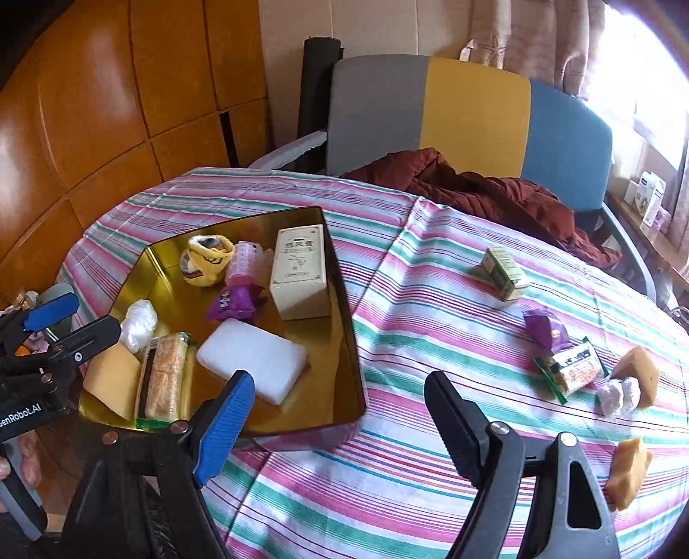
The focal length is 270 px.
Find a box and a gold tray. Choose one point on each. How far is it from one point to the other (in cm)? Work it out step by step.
Box: at (297, 278), depth ≈ 24.6 cm
Gold tray: at (321, 410), depth ≈ 21.2 cm
Difference across the image ≈ 11.7 cm
Depth difference = 24.6 − 21.2 = 3.4 cm
Distance = √(difference across the image² + depth difference²) = √(11.7² + 3.4²) = 12.2 cm
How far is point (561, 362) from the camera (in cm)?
20.0
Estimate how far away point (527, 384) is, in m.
0.209
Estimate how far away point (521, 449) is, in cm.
5.6
